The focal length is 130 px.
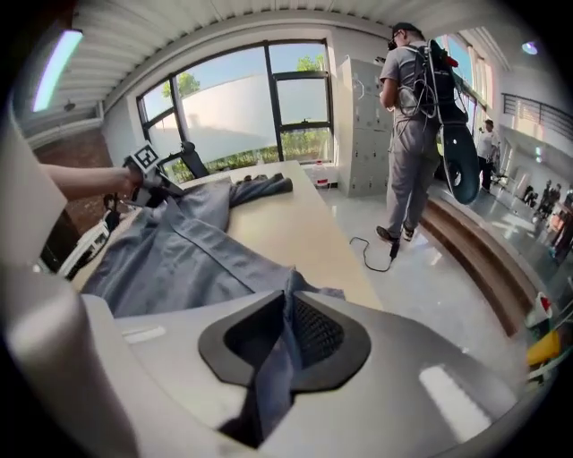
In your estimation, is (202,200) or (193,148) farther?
(193,148)

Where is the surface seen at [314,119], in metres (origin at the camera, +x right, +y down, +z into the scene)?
(0.388, -1.736, 1.847)

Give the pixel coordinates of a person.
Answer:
(414, 117)

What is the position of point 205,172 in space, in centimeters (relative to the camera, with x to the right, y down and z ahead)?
(-124.2, -77.9, 169.5)

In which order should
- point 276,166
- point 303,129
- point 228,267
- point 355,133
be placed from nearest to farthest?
point 228,267
point 276,166
point 355,133
point 303,129

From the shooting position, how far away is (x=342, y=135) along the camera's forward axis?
1.62 meters

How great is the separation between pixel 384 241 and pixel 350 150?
46.81 inches

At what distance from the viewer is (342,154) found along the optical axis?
176.7cm

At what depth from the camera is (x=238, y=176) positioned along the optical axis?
1.999 feet

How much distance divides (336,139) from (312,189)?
2.07 m

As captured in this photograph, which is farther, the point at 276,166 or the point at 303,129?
the point at 303,129

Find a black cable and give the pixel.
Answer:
(366,259)

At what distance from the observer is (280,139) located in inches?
77.93

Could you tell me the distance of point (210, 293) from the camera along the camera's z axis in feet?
0.48

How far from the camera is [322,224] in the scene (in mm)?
234

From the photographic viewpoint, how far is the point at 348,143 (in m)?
1.52

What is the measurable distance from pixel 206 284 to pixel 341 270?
0.576 feet

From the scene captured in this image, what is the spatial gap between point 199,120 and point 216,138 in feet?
1.49

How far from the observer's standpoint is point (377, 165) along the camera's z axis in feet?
5.24
